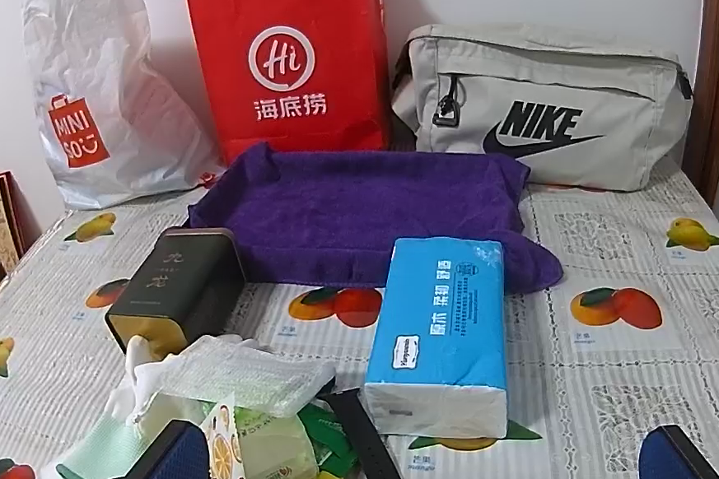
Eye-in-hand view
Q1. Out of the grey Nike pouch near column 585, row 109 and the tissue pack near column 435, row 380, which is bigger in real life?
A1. the grey Nike pouch

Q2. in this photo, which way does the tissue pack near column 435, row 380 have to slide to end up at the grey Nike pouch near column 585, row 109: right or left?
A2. right

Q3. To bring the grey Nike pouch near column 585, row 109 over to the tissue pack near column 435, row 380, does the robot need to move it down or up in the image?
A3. down

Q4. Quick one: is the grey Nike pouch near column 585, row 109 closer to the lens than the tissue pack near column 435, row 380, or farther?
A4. farther

